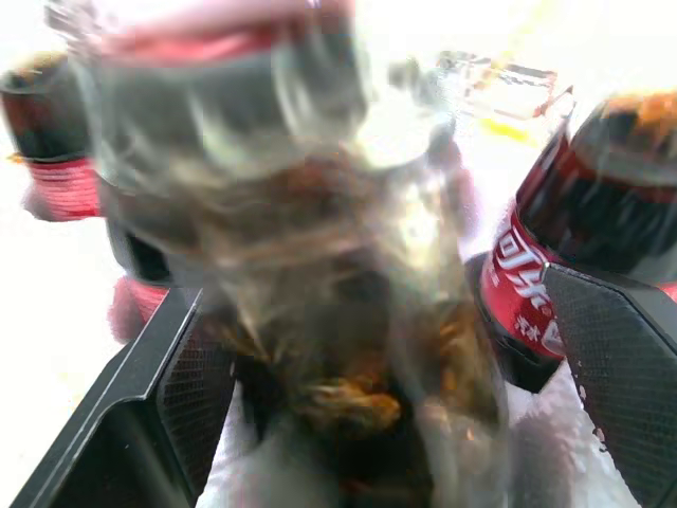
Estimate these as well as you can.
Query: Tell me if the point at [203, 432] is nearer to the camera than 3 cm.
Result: No.
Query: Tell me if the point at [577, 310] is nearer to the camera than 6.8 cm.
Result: No.
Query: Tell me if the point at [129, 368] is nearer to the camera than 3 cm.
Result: No.
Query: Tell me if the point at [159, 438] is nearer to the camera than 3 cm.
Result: No.
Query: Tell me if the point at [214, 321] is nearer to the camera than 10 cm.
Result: Yes.
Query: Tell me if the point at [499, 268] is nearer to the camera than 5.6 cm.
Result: No.
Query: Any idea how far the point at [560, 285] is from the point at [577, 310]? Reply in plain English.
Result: Looks like 0.8 cm.
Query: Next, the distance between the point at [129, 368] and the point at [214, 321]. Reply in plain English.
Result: About 1.6 cm, straight-line.
